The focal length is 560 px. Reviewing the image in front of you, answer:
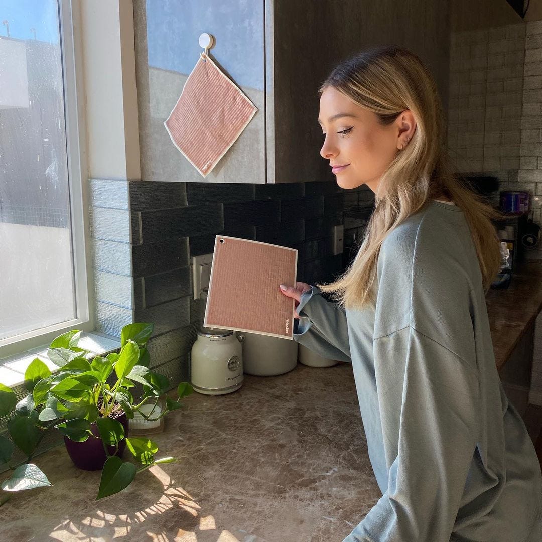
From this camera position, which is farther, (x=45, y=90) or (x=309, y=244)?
(x=309, y=244)

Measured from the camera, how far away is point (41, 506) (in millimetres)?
1034

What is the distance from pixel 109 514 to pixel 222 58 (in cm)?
90

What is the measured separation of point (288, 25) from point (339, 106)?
24 centimetres

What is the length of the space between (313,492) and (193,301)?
2.20 ft

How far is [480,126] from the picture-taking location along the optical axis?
250 cm

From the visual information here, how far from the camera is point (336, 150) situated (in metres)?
1.01

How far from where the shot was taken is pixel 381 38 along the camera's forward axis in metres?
1.51

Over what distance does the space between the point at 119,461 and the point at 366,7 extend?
1.21 meters

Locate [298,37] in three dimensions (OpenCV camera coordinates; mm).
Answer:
(56, -475, 1146)

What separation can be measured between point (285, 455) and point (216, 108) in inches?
29.7

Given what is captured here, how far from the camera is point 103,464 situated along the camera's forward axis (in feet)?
3.77

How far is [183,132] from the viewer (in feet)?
4.10

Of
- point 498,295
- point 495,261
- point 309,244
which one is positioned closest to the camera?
point 495,261

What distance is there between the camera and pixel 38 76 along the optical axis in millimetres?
1295

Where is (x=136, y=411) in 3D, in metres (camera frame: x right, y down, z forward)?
(-0.32, 0.33, 1.32)

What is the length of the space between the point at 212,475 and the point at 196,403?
13.7 inches

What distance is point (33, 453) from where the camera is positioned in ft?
3.72

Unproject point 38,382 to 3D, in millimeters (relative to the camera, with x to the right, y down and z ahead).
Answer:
(-436, 209, 1055)

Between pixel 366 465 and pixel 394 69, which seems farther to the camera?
pixel 366 465

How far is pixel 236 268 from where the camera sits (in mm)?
1257

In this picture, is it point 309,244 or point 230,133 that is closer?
point 230,133

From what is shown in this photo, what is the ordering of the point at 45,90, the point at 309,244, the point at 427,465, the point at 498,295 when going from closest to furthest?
1. the point at 427,465
2. the point at 45,90
3. the point at 309,244
4. the point at 498,295
